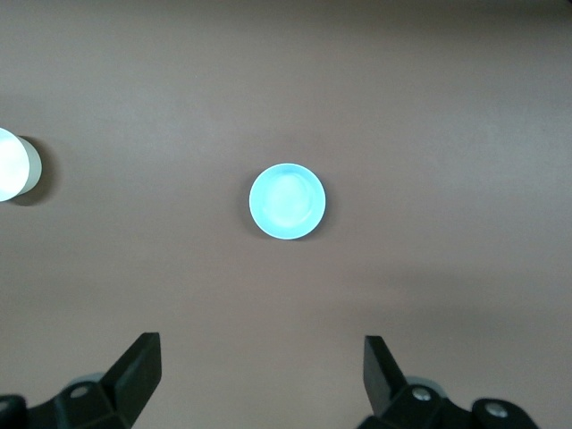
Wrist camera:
Depth estimate for the blue bowl at pixel x=288, y=201, please. Give it in centimetres. Round it.
~59 cm
In this picture, how far from the camera is pixel x=413, y=348? Give it in centimetres. Round it.
~61 cm
Give me the depth of pixel x=396, y=398. Give it in centimetres. Round it.
~11 cm
Looking at this photo, what's the depth of pixel x=224, y=115? Give it in centimetres. Round it.
~58 cm
what depth is pixel x=257, y=77 at
Give it in centimetres. Round it.
~57 cm
At what distance from the camera does pixel x=344, y=121 appear? Give it in centimetres. Round it.
~58 cm
Please tell me the depth of pixel x=535, y=307 as seen from the camera. Give it in centimetres. Round it.
~60 cm
